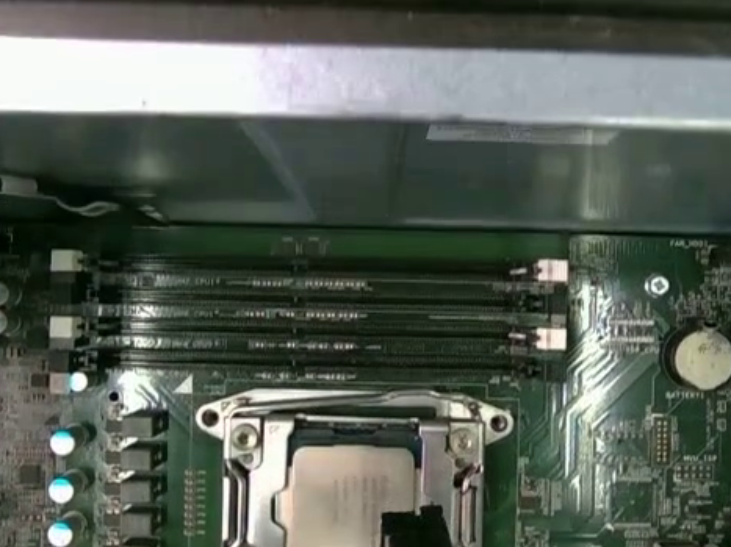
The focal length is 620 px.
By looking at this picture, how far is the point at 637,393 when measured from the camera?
0.202 metres

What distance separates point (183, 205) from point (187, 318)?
0.135ft

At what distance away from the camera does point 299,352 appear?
0.201 metres

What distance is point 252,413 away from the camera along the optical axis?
7.80 inches

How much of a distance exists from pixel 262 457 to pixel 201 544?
1.41 inches

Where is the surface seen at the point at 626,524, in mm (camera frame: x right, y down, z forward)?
(87, 83, 200)

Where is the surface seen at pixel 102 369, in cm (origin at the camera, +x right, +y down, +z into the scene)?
(-8.5, 3.1, 20.1)

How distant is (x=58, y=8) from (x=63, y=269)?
146 mm

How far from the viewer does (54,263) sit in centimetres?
18.7

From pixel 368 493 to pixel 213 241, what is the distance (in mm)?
95

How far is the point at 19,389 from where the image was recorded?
0.663 feet

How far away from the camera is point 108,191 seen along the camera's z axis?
166mm

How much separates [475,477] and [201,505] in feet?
0.292

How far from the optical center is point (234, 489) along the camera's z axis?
0.643 feet

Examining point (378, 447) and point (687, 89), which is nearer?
point (687, 89)

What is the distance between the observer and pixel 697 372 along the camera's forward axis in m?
0.196

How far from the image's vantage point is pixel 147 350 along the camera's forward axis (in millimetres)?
201

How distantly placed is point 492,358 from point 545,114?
0.152 meters

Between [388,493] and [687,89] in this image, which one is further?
[388,493]

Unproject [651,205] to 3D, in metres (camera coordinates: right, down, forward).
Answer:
(0.072, -0.017, 0.154)

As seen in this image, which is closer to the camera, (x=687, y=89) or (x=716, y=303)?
(x=687, y=89)
